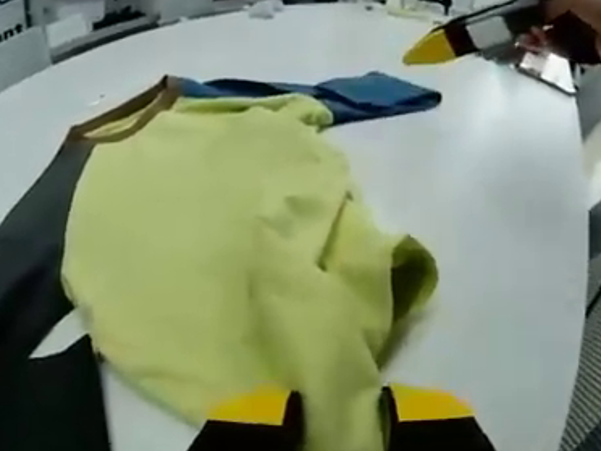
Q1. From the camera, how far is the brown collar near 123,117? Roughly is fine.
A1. 13 inches

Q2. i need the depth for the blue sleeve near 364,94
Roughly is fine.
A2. 14 inches

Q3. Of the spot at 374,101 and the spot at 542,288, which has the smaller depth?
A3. The spot at 542,288

